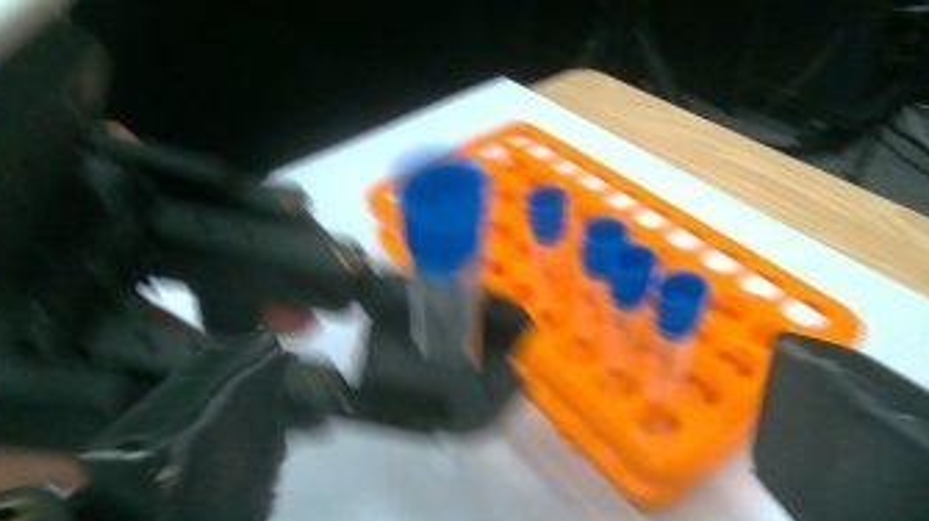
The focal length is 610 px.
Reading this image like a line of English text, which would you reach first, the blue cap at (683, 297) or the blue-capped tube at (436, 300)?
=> the blue-capped tube
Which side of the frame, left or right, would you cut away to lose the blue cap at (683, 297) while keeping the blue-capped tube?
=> right
